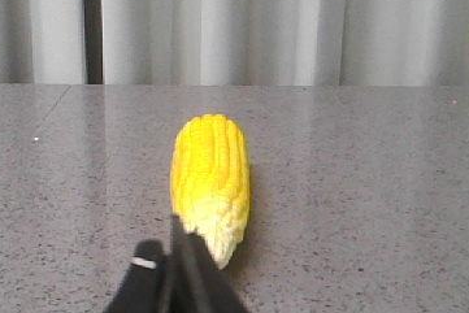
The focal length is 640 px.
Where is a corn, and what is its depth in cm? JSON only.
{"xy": [211, 165], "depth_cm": 37.9}
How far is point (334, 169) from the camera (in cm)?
48.8
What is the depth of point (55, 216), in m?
0.414
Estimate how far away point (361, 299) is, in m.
0.321
